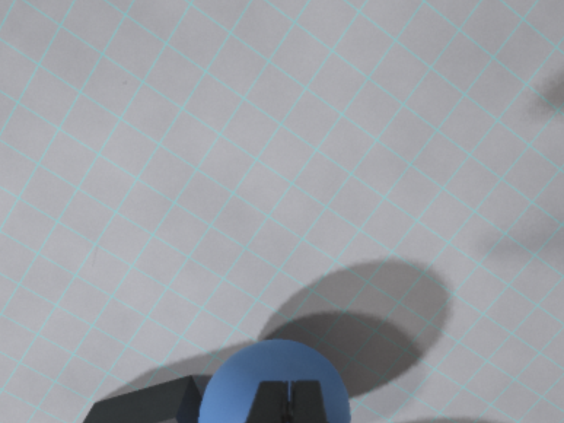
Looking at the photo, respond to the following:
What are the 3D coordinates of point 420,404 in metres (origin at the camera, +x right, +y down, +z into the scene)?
(0.071, 0.100, 0.278)

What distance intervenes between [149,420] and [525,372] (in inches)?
7.21

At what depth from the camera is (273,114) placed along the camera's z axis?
238 millimetres

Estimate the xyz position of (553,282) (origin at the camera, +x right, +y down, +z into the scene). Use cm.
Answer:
(13.0, 3.4, 25.4)

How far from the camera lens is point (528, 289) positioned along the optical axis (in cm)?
25.5

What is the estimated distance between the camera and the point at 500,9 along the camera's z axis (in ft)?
0.718

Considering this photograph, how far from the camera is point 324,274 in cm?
25.9

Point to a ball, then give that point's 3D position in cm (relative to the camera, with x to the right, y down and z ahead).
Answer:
[242,384], at (-1.5, 6.9, 22.4)

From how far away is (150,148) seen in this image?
0.246 metres

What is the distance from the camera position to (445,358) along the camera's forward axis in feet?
0.883

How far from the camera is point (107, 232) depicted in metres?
0.259

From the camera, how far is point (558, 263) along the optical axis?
250 millimetres
